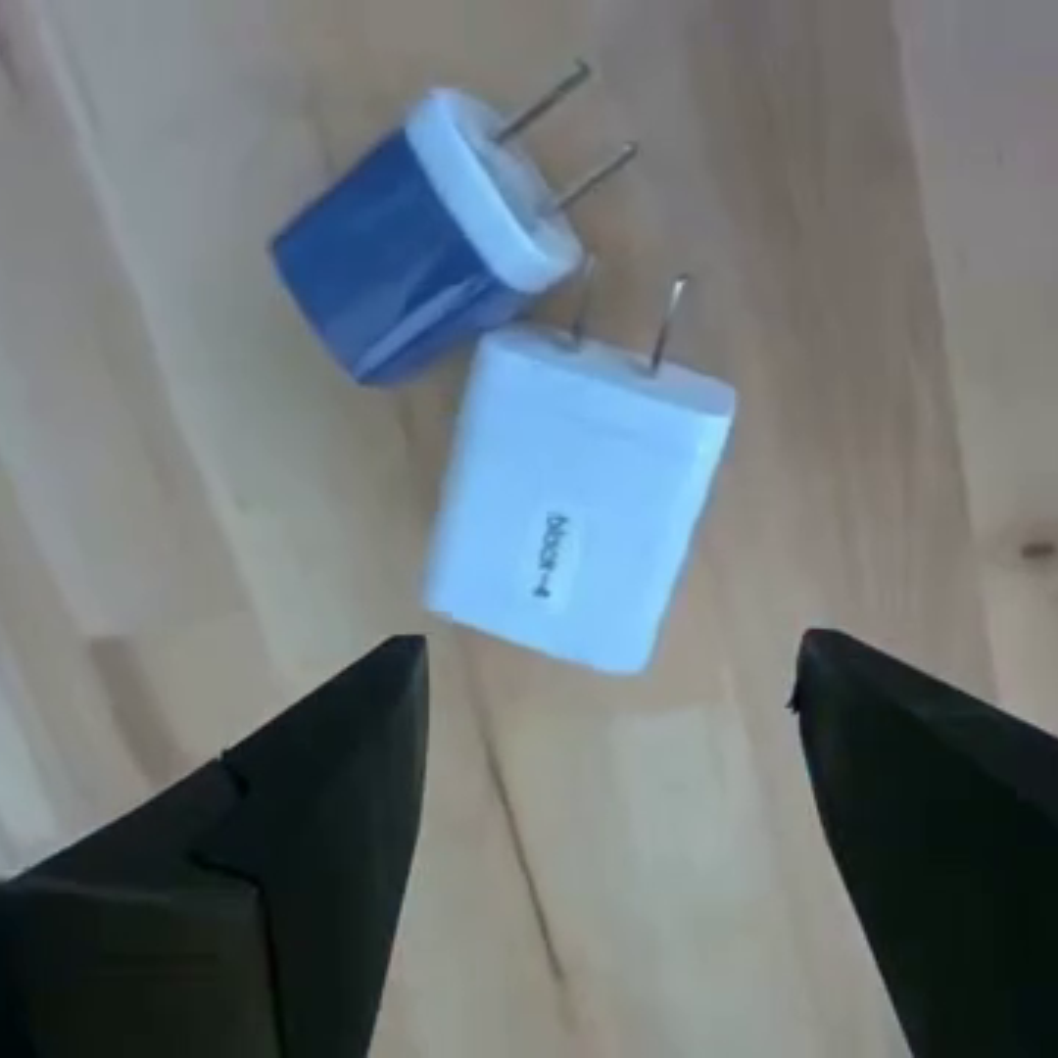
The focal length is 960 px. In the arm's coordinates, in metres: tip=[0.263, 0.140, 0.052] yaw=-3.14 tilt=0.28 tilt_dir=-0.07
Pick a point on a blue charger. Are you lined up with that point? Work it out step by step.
Blue charger: at (433, 245)
Where the gripper would land: (684, 572)
Gap right in the picture ≈ -0.036 m
Gap up in the picture ≈ 0.047 m
Picture right, in the arm's axes = (cos(yaw), sin(yaw)) = (cos(-3.14), sin(-3.14)) = (-1.000, -0.002)
Picture up, in the arm's axes = (-sin(yaw), cos(yaw)) = (0.002, -1.000)
Move = gap right * picture right + gap up * picture up = -0.036 * (-1.000, -0.002) + 0.047 * (0.002, -1.000) = (0.036, -0.047) m
New position = tip + move = (0.263, 0.140) + (0.036, -0.047) = (0.299, 0.093) m
Distance to move = sqrt(0.036^2 + (-0.047)^2) = 0.059 m
Lined up (within 0.02 m)? 0.059 >= 0.02, so no
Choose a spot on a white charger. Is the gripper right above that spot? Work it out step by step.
White charger: at (589, 424)
Where the gripper would land: (684, 572)
Gap right in the picture ≈ -0.014 m
Gap up in the picture ≈ 0.022 m
Picture right, in the arm's axes = (cos(yaw), sin(yaw)) = (cos(-3.14), sin(-3.14)) = (-1.000, -0.002)
Picture up, in the arm's axes = (-sin(yaw), cos(yaw)) = (0.002, -1.000)
Move = gap right * picture right + gap up * picture up = -0.014 * (-1.000, -0.002) + 0.022 * (0.002, -1.000) = (0.014, -0.022) m
New position = tip + move = (0.263, 0.140) + (0.014, -0.022) = (0.277, 0.118) m
Distance to move = sqrt(0.014^2 + (-0.022)^2) = 0.026 m
Lined up (within 0.02 m)? 0.026 >= 0.02, so no
